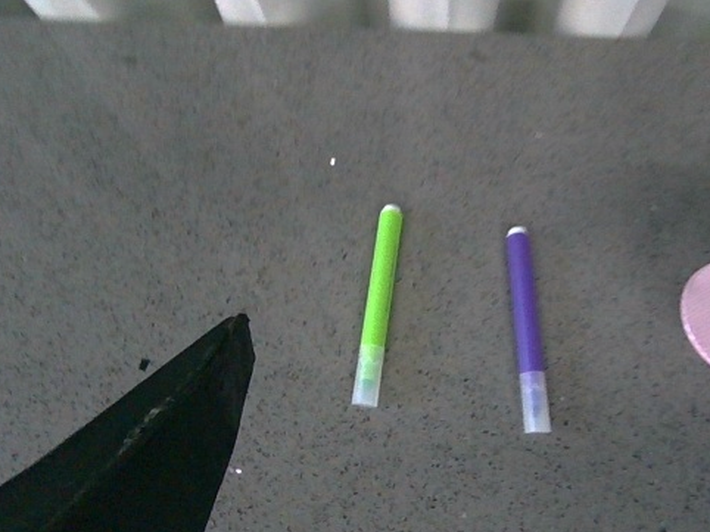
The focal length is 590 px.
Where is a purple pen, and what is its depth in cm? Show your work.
Pixel: (535, 401)
Endpoints: (515, 227), (538, 432)
Size in the image = √((538 − 515)² + (432 − 227)²) = 206 px
Real size ≈ 13.1 cm
Depth = focal length × real size ÷ size in the image = 590 × 13.1 ÷ 206 = 37.5 cm
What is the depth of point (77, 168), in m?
0.41
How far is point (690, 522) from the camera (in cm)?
33.3
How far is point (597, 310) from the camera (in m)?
0.39
